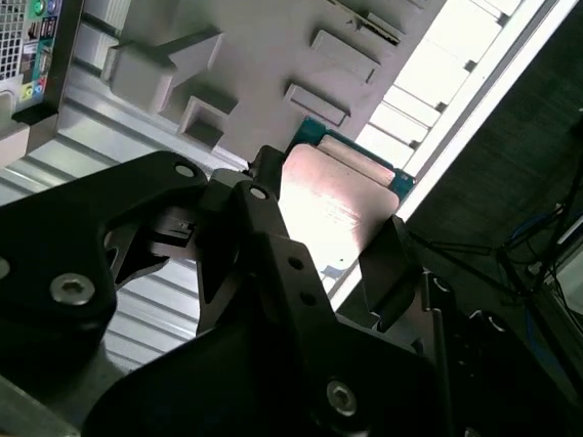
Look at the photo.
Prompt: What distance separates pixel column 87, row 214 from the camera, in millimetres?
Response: 82 millimetres

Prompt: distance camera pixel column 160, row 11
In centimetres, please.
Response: 33.0 centimetres

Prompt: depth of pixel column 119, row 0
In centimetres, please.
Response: 33.3 centimetres

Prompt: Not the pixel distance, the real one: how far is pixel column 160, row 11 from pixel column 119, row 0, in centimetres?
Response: 3.7 centimetres

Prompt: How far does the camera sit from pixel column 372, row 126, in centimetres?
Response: 36.7 centimetres

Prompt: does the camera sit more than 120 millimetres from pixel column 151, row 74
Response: yes

